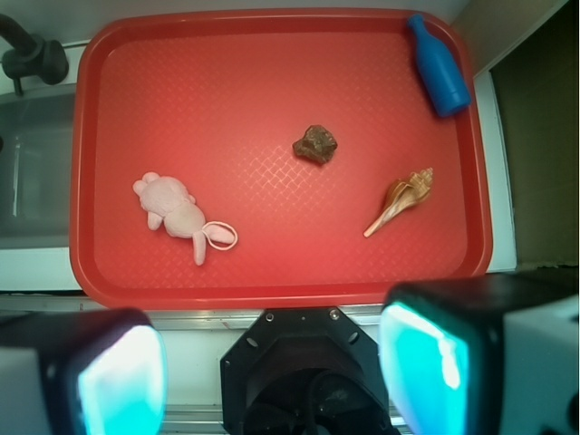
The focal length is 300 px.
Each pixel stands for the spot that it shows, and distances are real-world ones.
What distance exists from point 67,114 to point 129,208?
12.8cm

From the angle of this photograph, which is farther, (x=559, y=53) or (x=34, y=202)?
(x=34, y=202)

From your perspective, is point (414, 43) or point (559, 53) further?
point (414, 43)

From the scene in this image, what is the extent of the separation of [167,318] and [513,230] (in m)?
0.366

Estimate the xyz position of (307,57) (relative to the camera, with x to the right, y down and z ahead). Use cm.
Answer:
(3.4, -17.2, 30.7)

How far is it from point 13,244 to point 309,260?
311 mm

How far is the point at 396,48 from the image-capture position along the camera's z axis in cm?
30.9

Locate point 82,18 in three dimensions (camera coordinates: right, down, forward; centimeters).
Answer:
(-20.7, -21.7, 29.2)

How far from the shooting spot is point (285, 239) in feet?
0.958

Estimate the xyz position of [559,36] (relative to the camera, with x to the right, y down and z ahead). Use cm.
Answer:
(24.8, -16.2, 21.9)

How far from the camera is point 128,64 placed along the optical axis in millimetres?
305

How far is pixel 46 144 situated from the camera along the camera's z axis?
302 millimetres

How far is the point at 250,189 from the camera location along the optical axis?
0.296m

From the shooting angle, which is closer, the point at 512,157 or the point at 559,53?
the point at 559,53

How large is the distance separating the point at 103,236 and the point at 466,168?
0.372m

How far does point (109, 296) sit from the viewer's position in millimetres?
277

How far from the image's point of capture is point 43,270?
29.2cm

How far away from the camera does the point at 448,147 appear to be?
0.989 ft

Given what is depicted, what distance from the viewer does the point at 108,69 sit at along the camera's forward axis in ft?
1.000

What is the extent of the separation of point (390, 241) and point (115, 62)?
34.2 centimetres

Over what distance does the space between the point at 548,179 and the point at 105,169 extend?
43.3 centimetres
